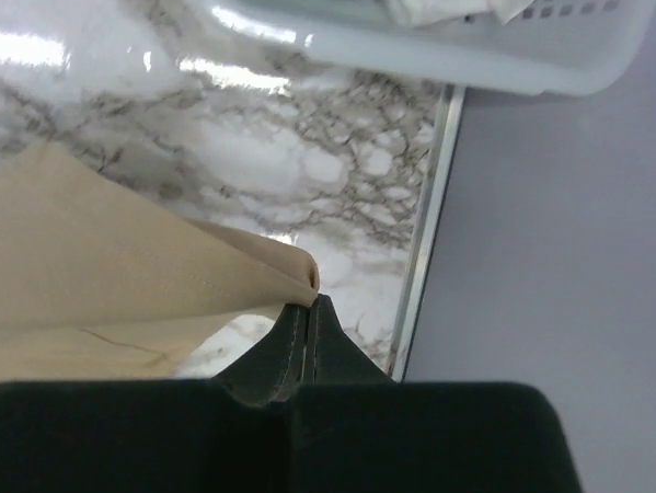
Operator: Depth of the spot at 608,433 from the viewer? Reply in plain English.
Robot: The camera is 26.9 centimetres from the spot at 608,433.
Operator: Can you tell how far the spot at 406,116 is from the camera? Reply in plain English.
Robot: That's 33.2 centimetres.
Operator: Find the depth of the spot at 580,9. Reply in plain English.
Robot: Estimated at 27.0 centimetres.
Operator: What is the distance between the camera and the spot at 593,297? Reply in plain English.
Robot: Depth: 28.0 centimetres.
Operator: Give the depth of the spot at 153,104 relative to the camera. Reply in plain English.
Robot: 27.9 centimetres from the camera.
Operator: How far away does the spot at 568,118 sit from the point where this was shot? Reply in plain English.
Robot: Looks like 29.8 centimetres.
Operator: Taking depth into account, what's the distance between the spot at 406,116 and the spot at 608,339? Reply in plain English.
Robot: Best guess: 20.7 centimetres.
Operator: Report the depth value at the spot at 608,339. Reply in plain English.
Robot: I'd estimate 27.0 centimetres.
